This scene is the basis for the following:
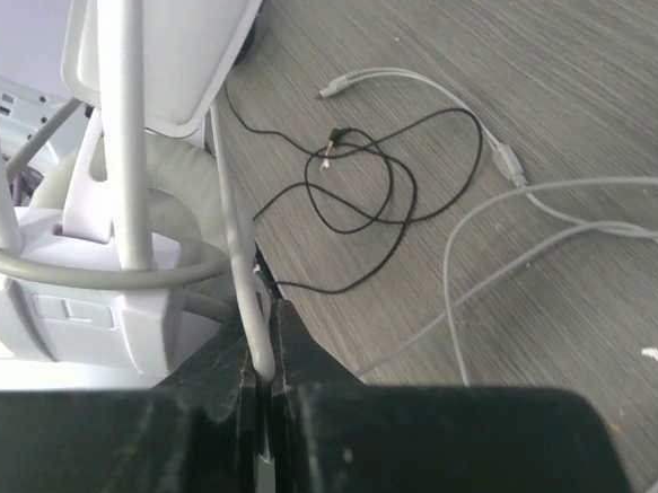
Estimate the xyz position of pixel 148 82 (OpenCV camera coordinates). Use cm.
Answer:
(-3.6, -3.2, 9.4)

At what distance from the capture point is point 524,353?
326mm

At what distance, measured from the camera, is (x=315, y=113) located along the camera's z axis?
0.477 m

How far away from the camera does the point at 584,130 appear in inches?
13.62

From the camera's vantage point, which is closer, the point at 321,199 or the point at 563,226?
the point at 563,226

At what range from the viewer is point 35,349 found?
9.9cm

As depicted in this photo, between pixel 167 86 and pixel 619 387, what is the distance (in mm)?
303

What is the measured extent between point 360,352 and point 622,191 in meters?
0.205

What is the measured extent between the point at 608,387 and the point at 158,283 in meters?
0.292

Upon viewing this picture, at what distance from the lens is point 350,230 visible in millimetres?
400

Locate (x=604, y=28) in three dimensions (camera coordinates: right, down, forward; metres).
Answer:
(0.189, -0.150, 0.357)

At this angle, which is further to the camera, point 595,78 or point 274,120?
point 274,120

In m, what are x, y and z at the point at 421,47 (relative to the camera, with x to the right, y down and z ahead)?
(0.079, -0.172, 0.433)

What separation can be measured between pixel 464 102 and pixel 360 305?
0.590 ft

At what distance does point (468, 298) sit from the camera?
35.3 centimetres

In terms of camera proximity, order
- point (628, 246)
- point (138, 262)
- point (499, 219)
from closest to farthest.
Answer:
point (138, 262) → point (628, 246) → point (499, 219)

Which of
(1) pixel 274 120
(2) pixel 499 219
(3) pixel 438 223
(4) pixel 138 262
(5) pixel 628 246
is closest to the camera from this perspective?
(4) pixel 138 262

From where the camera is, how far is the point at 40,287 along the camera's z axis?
8.7 centimetres

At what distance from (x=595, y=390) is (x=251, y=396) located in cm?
28.5

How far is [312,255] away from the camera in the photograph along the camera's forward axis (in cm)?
43.3

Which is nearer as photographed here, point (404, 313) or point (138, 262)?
point (138, 262)

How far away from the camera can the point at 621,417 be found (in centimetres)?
29.1

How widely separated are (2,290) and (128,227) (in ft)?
0.088
